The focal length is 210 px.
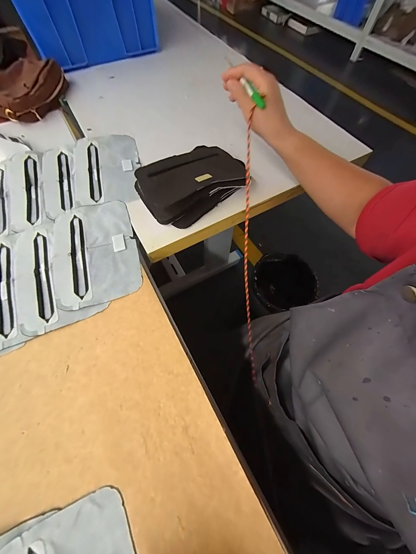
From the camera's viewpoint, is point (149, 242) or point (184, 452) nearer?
point (184, 452)

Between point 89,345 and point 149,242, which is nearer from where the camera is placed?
point 89,345

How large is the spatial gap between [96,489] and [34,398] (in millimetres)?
130

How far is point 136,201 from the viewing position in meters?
0.396

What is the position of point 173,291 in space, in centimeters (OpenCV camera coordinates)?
(-17.5, 7.4, 106.2)

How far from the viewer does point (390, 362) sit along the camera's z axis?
17.9 cm

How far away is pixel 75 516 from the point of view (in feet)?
0.699

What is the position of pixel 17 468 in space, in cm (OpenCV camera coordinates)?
(-21.6, 21.6, 23.6)

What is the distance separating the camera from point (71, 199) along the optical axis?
0.397 m

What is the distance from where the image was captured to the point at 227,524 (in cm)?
21.5

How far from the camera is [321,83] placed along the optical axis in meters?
1.945

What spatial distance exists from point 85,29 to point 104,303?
0.739 m

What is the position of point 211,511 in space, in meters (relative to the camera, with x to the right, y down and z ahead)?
(0.004, 0.247, 0.219)

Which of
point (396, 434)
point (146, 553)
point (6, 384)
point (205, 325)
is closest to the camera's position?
point (396, 434)

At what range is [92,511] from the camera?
0.711 ft

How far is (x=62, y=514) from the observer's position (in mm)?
216

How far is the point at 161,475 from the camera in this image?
9.16 inches

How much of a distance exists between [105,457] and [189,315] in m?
0.810

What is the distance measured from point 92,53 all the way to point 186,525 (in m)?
1.002

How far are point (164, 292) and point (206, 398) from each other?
0.819 m

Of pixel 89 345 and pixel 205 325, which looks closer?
pixel 89 345

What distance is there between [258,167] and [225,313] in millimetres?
782

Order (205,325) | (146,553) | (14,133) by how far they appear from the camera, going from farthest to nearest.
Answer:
1. (205,325)
2. (14,133)
3. (146,553)
